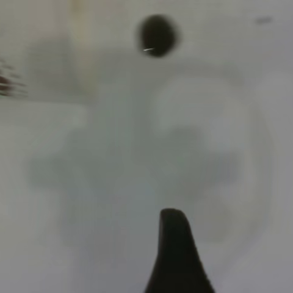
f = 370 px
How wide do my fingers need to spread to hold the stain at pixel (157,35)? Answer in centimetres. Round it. 3 centimetres
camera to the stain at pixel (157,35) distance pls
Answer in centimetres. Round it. 28 centimetres
